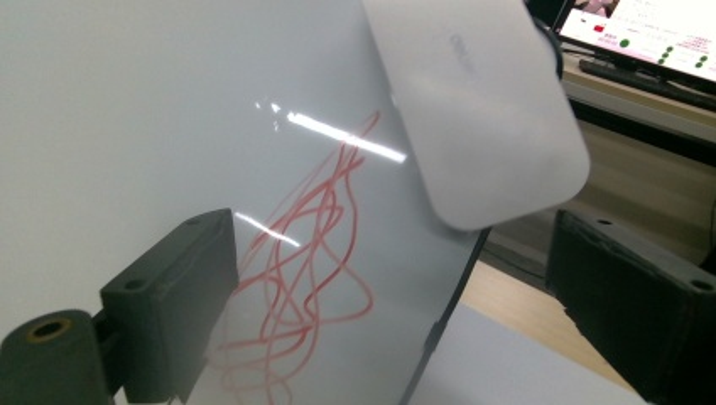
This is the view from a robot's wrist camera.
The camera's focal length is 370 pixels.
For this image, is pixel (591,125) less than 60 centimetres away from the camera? No
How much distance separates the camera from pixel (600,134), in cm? 125.2 centimetres
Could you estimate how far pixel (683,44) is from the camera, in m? 1.262 metres
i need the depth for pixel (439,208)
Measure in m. 0.164 metres
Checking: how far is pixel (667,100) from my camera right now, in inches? 45.4 inches
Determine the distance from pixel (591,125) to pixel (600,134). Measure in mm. 41 millimetres
